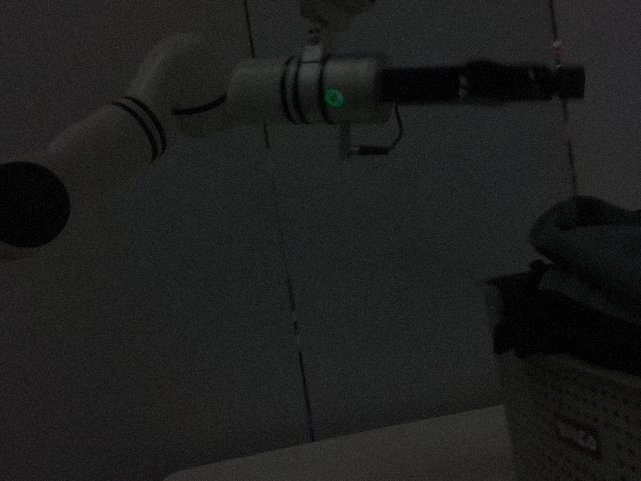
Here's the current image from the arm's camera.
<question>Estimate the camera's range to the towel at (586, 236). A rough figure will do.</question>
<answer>Approx. 16 in</answer>
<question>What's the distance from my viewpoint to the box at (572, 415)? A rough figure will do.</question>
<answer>Approx. 16 in</answer>
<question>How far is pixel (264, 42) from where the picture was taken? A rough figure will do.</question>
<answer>Approx. 31 in</answer>
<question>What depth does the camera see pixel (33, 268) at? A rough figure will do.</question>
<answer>Approx. 30 in</answer>
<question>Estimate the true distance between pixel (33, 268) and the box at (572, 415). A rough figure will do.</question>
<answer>Approx. 25 in</answer>
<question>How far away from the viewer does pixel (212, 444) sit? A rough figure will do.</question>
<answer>Approx. 30 in</answer>
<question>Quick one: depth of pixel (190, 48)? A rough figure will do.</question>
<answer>Approx. 20 in</answer>
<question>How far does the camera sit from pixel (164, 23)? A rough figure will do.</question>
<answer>Approx. 30 in</answer>
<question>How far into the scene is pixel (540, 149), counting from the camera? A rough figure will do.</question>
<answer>Approx. 32 in</answer>
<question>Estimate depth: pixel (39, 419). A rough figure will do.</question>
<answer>Approx. 30 in</answer>
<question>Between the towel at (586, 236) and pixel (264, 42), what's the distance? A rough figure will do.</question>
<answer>Approx. 20 in</answer>
